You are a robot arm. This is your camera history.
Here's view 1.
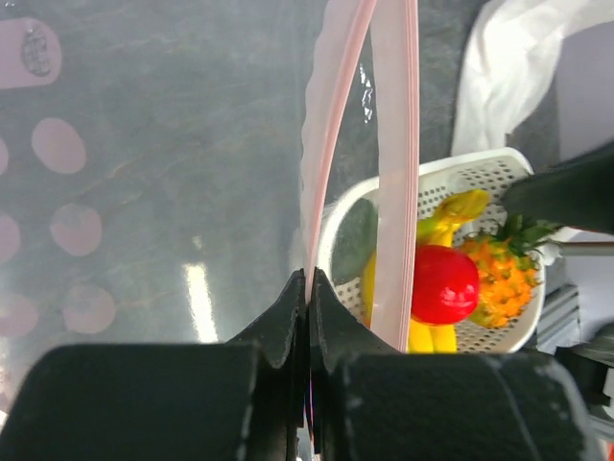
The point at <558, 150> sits 71 cm from the camera.
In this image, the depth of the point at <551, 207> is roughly 18 cm.
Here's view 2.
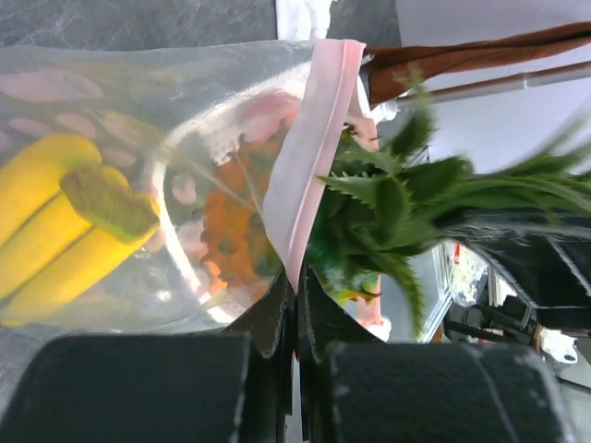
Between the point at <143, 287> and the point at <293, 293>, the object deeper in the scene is the point at <143, 287>.
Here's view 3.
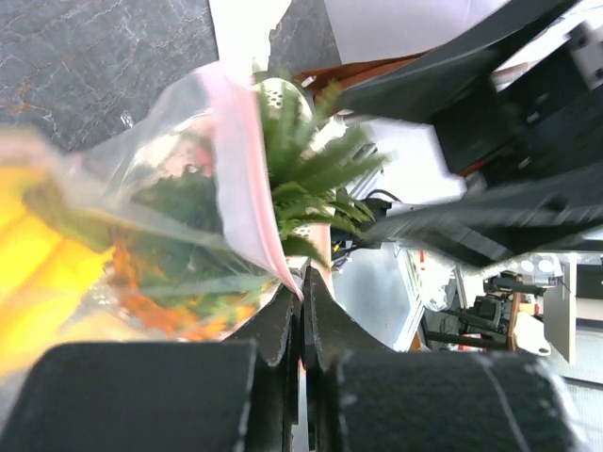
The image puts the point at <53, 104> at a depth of 35 cm.
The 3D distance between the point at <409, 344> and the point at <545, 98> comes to 101 cm.
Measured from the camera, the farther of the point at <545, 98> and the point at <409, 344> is the point at <409, 344>.
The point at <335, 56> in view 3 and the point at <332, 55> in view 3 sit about 2 cm from each other.
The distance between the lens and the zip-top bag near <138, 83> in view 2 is 37 cm.
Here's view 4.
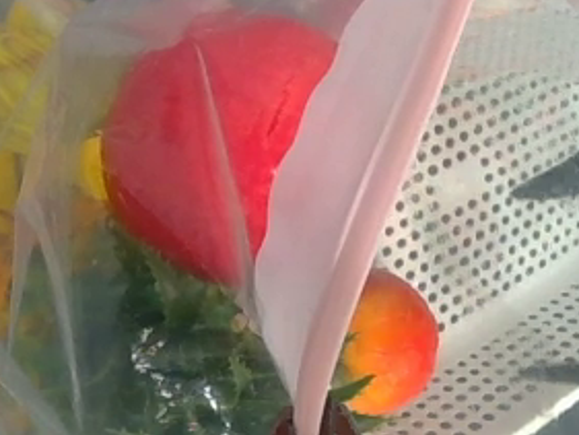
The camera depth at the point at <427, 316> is 41 cm.
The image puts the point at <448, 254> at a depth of 50 cm.
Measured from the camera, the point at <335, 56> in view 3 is 78 cm away.
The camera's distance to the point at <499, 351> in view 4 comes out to 50 cm.
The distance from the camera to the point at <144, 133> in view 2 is 34 cm.
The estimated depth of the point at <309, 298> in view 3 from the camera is 11 cm.
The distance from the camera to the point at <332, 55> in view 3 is 77 cm.
